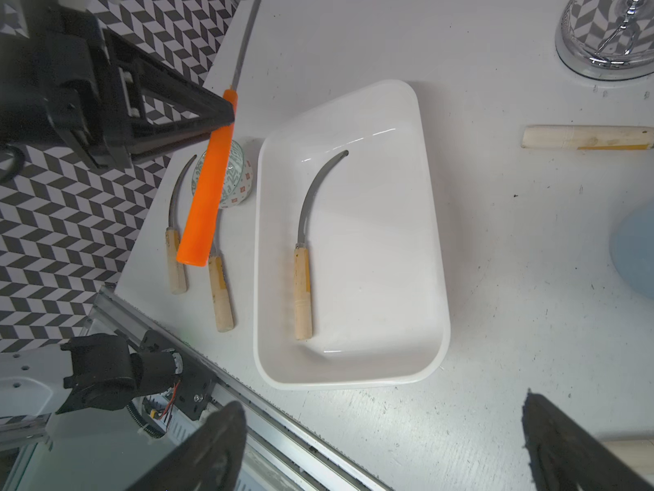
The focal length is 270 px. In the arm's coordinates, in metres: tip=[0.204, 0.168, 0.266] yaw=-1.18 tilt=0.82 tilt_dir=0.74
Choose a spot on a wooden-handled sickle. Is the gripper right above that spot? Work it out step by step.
Wooden-handled sickle: at (303, 288)
Going straight down, the gripper lands at: (432, 371)
Offset right in the image ≈ -0.178 m
Offset up in the image ≈ 0.091 m
Image right, in the arm's axes = (cos(yaw), sin(yaw)) = (cos(-1.18), sin(-1.18)) = (0.381, -0.925)
Image up, in the arm's axes = (-sin(yaw), cos(yaw)) = (0.925, 0.381)
Move = offset right × image right + offset up × image up = -0.178 × (0.381, -0.925) + 0.091 × (0.925, 0.381) = (0.016, 0.199) m
Target = tip + move = (0.204, 0.168) + (0.016, 0.199) = (0.220, 0.367) m
Length of the move = √(0.016² + 0.199²) = 0.200 m
Lined up (within 0.02 m)? 0.200 ≥ 0.02, so no
